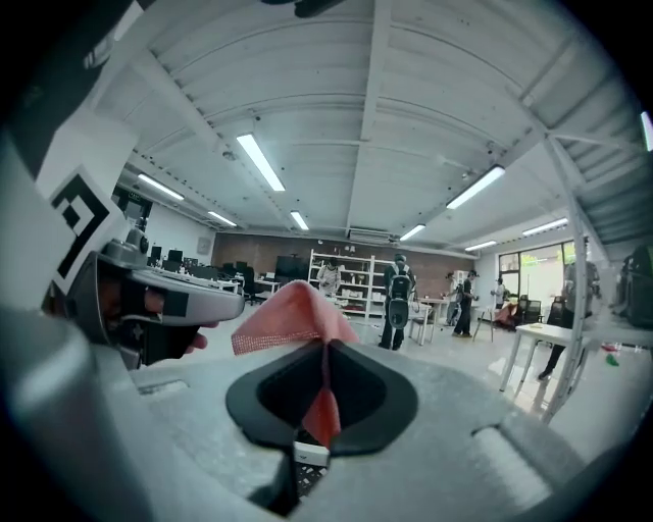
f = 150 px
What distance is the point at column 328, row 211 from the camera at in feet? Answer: ~12.8 feet.
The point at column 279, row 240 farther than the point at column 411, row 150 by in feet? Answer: ~11.5 feet.
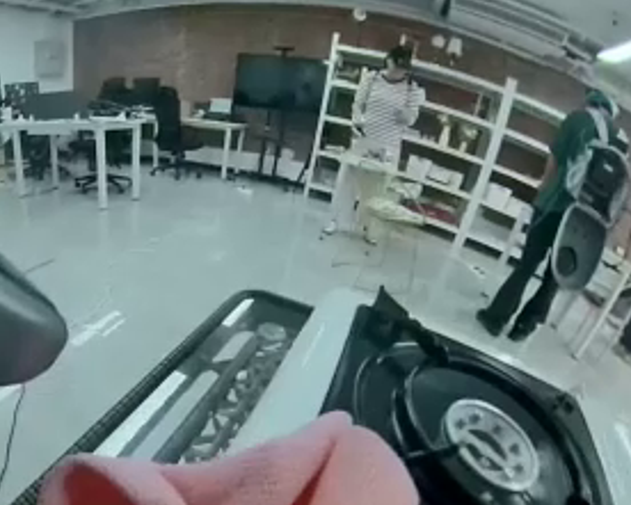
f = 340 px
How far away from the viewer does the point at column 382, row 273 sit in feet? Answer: ~8.8 feet.
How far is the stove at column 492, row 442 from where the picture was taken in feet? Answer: ~0.7 feet.
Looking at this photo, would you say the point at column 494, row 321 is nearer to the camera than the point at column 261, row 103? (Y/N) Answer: Y.
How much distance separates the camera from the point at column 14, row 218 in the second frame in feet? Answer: ~7.3 feet.
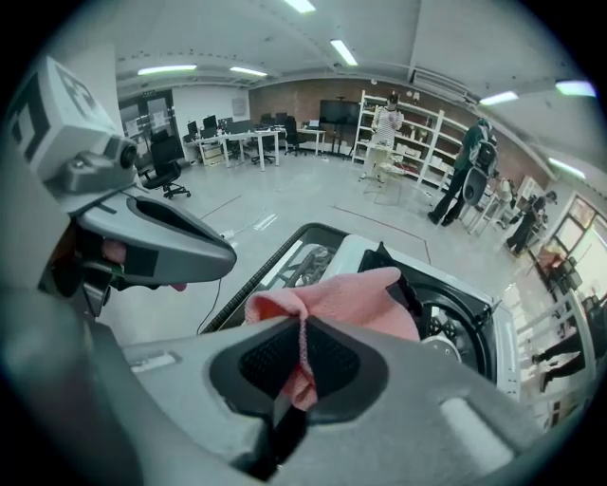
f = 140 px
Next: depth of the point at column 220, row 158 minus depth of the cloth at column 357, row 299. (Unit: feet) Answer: ~10.9 feet.
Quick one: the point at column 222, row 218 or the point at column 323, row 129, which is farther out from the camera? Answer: The point at column 323, row 129.
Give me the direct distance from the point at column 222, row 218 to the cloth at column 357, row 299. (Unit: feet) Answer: ~5.6 feet.
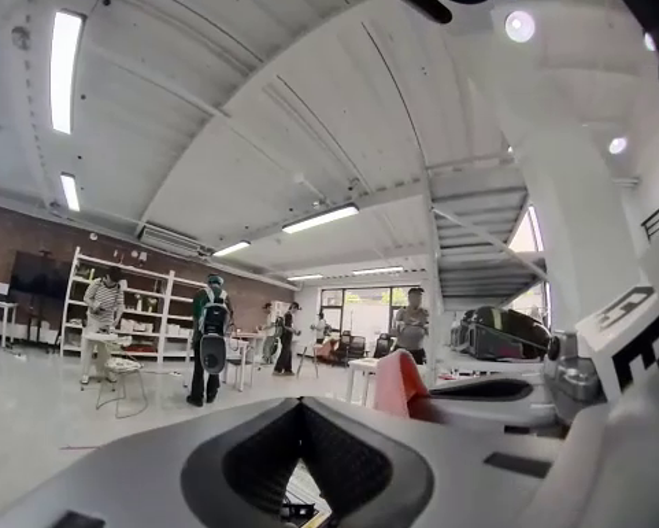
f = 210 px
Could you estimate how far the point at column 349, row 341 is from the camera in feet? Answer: ~17.6 feet.
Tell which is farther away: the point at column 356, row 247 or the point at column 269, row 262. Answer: The point at column 269, row 262.
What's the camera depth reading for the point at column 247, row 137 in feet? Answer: ~5.9 feet.
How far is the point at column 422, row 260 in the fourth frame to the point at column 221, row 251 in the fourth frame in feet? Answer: ~15.1 feet.
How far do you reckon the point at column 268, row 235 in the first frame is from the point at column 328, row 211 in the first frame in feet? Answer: ~7.9 feet.
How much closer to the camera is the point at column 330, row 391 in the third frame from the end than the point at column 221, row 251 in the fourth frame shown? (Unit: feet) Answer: 12.2 feet.
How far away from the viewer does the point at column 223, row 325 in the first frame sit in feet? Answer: ~7.8 feet.
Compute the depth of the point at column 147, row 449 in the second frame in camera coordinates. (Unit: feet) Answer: ~0.7 feet.
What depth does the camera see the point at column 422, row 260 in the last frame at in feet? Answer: ~16.2 feet.
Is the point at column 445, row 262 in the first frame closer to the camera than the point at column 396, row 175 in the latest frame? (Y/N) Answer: N.
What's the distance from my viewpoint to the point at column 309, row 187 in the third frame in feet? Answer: ~6.9 feet.
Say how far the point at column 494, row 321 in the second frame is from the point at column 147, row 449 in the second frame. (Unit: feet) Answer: ~8.0 feet.
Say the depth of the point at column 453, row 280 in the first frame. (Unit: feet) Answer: ~14.2 feet.
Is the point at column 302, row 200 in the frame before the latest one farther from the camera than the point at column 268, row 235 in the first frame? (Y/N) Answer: N.
